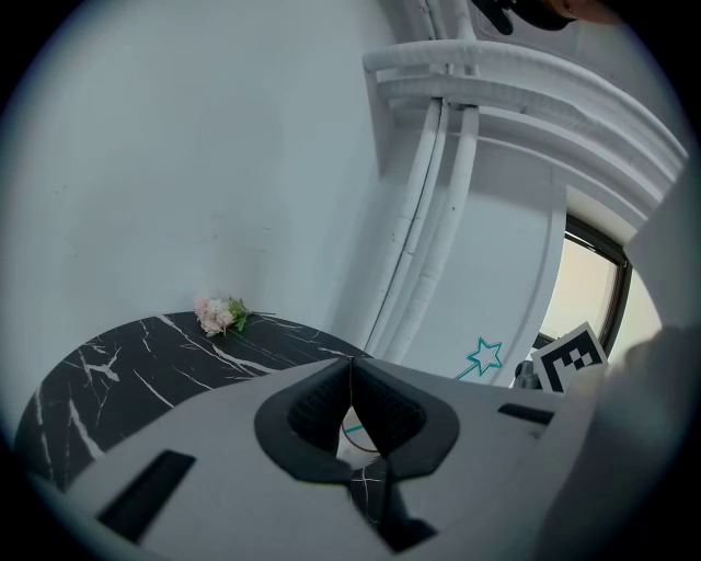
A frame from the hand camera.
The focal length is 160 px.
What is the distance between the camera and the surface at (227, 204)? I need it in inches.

approximately 15.5 in

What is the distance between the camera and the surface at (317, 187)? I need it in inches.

approximately 25.6 in

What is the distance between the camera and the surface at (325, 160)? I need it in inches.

approximately 24.8 in

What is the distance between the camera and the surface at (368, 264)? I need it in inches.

approximately 41.0 in

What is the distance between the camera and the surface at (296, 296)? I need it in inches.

approximately 30.4 in

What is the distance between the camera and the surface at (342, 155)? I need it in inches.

approximately 27.2 in

